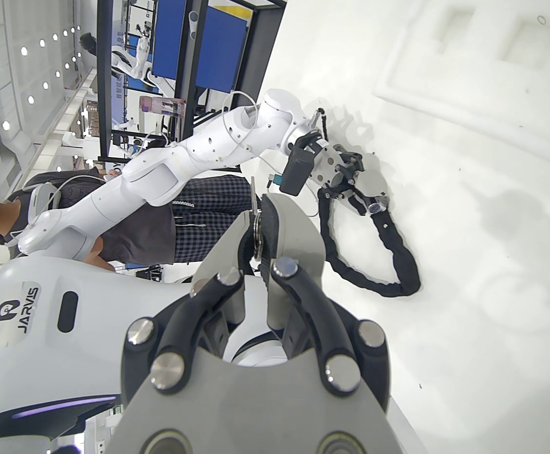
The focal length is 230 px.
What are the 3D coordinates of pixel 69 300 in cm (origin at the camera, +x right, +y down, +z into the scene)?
(-34.4, 12.5, 36.5)

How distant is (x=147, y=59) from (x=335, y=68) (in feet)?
9.395

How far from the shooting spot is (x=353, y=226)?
0.451 metres

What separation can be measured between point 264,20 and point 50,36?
6766 millimetres

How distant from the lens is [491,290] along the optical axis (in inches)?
11.11

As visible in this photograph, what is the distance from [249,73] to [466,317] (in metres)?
1.344

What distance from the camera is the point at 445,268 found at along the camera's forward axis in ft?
1.065

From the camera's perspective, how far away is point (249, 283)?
618 millimetres

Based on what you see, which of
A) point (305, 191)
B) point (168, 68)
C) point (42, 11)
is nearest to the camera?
point (305, 191)

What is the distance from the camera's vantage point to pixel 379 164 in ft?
1.297

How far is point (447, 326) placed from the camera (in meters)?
0.327

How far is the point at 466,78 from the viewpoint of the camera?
0.845 ft

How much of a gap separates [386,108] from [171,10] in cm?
218.3

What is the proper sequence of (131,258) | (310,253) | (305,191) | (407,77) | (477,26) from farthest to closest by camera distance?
(131,258)
(305,191)
(407,77)
(477,26)
(310,253)

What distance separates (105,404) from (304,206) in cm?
53.0

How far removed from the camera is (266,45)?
3.395 feet

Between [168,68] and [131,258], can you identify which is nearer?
[131,258]

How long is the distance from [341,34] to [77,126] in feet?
22.467

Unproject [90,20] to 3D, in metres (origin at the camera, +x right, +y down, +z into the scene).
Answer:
(-4.469, -4.981, 4.715)

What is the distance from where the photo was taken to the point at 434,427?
0.342 m

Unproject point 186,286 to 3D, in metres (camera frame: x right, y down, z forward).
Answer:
(-0.212, 0.141, 0.542)

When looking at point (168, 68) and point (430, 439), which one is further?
point (168, 68)

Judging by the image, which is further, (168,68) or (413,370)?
(168,68)
